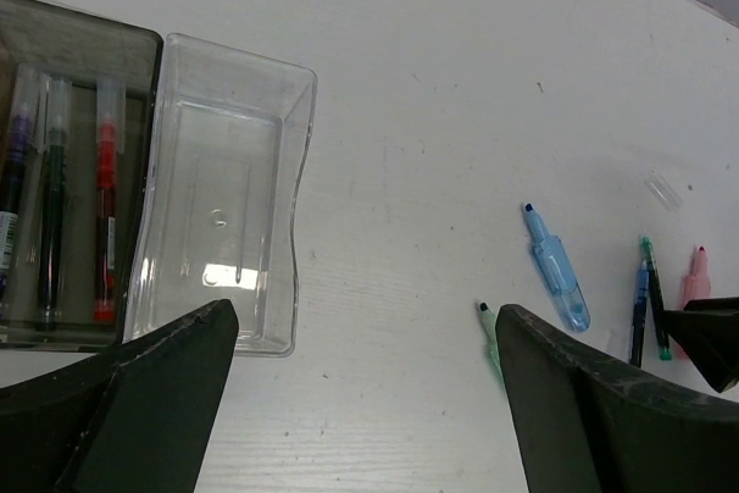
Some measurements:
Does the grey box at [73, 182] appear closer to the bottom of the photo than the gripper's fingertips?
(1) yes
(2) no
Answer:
2
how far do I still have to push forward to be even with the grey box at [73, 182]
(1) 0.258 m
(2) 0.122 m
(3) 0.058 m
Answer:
2
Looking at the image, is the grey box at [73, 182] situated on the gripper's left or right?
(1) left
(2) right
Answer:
1
